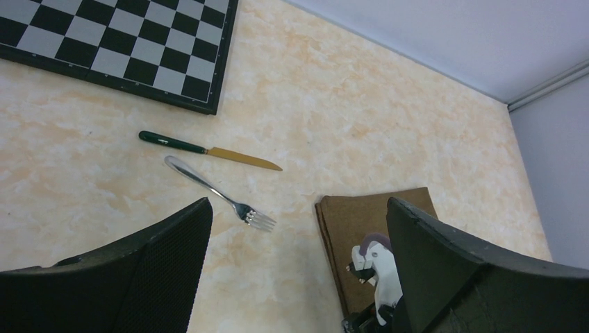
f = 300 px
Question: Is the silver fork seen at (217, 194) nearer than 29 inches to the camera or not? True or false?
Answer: true

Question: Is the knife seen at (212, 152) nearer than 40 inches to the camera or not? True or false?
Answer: true

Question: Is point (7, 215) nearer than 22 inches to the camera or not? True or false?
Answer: true

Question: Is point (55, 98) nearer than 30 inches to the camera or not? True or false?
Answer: true

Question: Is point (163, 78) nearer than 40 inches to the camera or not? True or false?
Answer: true

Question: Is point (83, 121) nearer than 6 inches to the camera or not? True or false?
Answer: false

